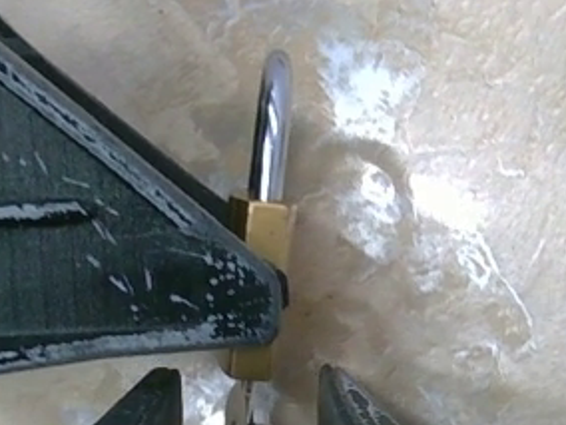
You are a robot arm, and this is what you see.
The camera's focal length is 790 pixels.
Query: Let me know the depth of the point at 541,74. Give it in millimeters. Roughly is fine.
Result: 157 mm
Query: What's the camera depth reading for the point at 413,408? Give it in millimeters. Roughly is fine.
Result: 152 mm
Query: Can you tell how far the point at 226,90 is from the camera? Give it in millimeters. Roughly is fine.
Result: 188 mm
Query: distance from the point at 226,22 to the point at 541,74? Give it in millimeters. Roughly is fine.
Result: 75 mm
Query: The point at 226,22 — depth? Give it in millimeters. Roughly is fine.
Result: 193 mm
Query: Can you tell if the point at 409,144 is more than 300 mm away from the camera? Yes or no?
Result: No
